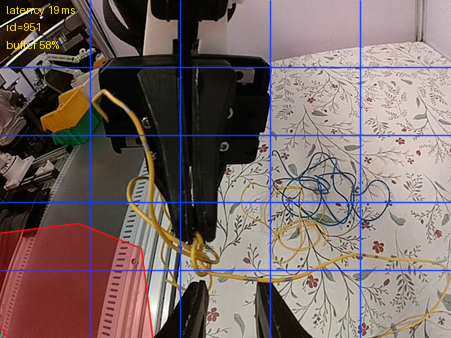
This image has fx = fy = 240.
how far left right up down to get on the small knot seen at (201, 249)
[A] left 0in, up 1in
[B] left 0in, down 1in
[A] left 0in, up 1in
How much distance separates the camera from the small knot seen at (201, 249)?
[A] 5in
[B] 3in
[B] 3in
